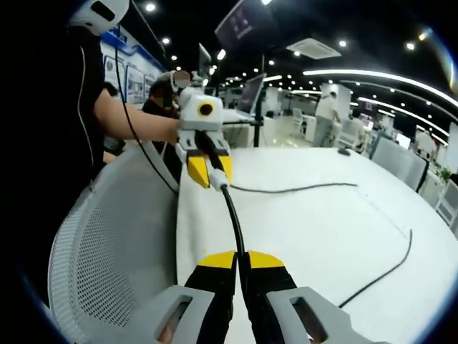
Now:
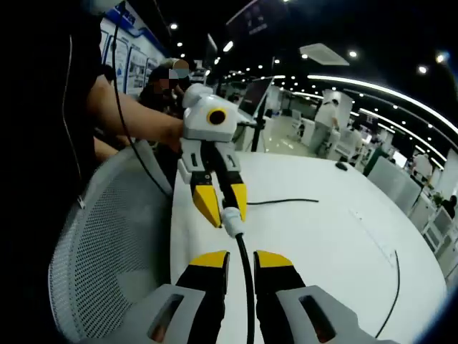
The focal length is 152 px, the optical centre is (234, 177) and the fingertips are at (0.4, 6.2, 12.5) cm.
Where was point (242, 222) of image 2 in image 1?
[226, 178]
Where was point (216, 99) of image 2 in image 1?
[205, 96]
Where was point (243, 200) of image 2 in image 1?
[228, 166]
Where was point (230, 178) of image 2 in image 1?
[218, 153]
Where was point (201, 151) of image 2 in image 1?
[195, 138]
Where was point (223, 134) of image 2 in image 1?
[212, 123]
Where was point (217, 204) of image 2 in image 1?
[206, 168]
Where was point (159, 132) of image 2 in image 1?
[162, 132]
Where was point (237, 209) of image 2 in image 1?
[222, 171]
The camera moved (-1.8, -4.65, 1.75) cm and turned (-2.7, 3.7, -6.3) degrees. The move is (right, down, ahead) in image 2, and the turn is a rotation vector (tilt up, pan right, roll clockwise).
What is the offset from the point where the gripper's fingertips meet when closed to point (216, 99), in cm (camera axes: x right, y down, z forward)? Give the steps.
Match in image 1: (205, 96)
Lens distortion: too large to triangulate
Depth ≈ 19.2 cm
Right of the camera ≈ -2.5 cm
Down from the camera ≈ -11.0 cm
Offset = (right, down, depth) - fingertips = (-2.5, -11.0, 19.2) - (0.4, 6.2, 12.5) = (-2.9, -17.2, 6.7) cm
Would the fingertips close on that exact spot? no
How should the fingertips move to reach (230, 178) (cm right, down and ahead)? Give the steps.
Match in image 1: (218, 153)
Lens distortion: small
Corrected for the turn = (218, 153) rotated by (2.7, -3.7, 6.3) degrees = (211, 143)
Parallax in y = 143 - 178 = -35 px
Pixels from centre = 143 - 177 = -34 px
Depth = (focal length × move down - pixels from centre × move ahead) / parallax = (152 × (-4.65) - (-34) × 1.75) / (-35) = (-706.8 - (-59.5)) / (-35) = -647.3 / (-35) = 18.5 cm
Right of the camera = (x - centre x) × depth / focal length = (230 - 234) × 18.5 / 152 = -0.5 cm
Down from the camera = (y - centre y) × depth / focal length = (178 - 177) × 18.5 / 152 = 0.1 cm
Offset = (right, down, depth) - fingertips = (-0.5, 0.1, 18.5) - (0.4, 6.2, 12.5) = (-0.9, -6.1, 6.0) cm
Would the fingertips close on that exact spot? no
